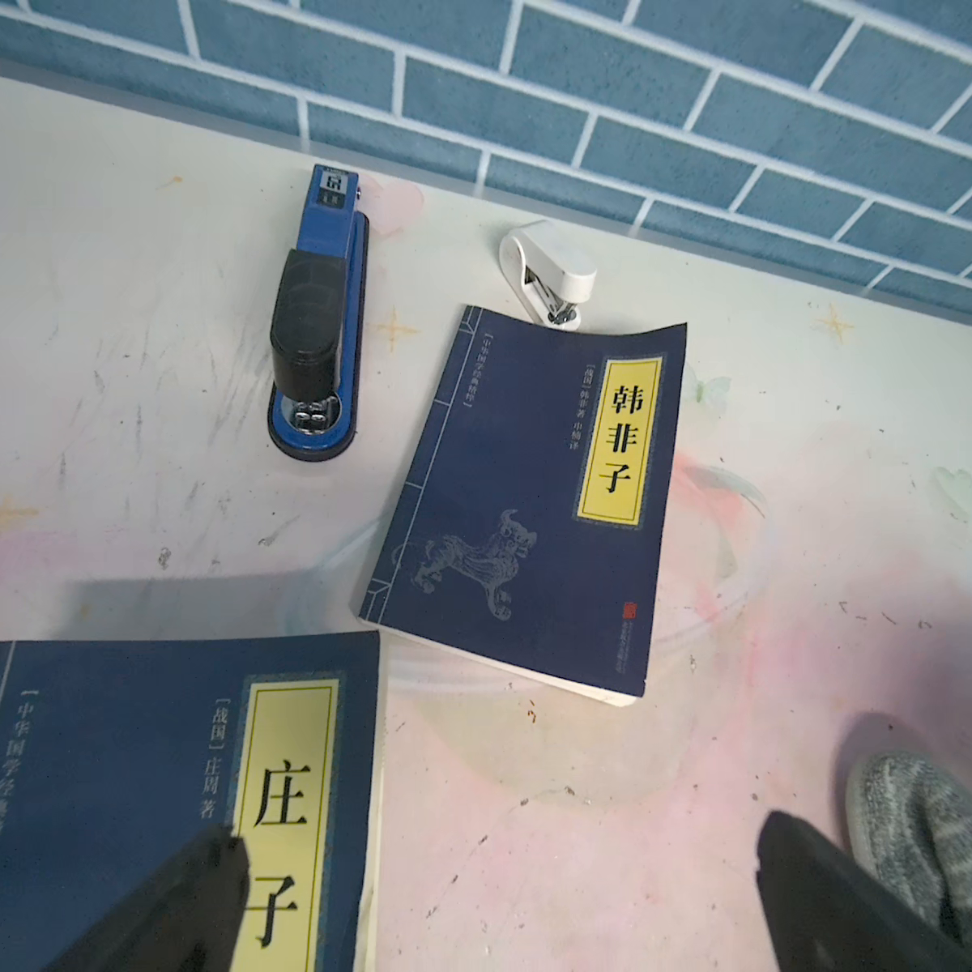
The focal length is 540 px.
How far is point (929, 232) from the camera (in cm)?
41.2
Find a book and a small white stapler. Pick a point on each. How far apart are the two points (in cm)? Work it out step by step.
Book: pixel (515, 572), depth ~ 25.7 cm
Small white stapler: pixel (547, 271), depth ~ 30.5 cm
Gap across the image ~ 15.5 cm
Depth gap = 30.5 - 25.7 = 4.8 cm
Distance = sqrt(gap across the image**2 + depth gap**2) = sqrt(15.5**2 + 4.8**2) = 16.2 cm
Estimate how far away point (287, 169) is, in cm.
32.9
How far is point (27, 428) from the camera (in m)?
0.241
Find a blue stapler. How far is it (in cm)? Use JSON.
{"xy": [316, 326], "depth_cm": 22.5}
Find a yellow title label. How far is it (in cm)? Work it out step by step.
Position in the image: (628, 390)
Edge pixels: (607, 522), (634, 359)
Size in pixels = sqrt((634 - 607)**2 + (522 - 359)**2) = 165 px
Actual size ~ 8.9 cm
Distance from the camera = focal length * actual size / size in pixels = 540 * 8.9 / 165 = 29.1 cm
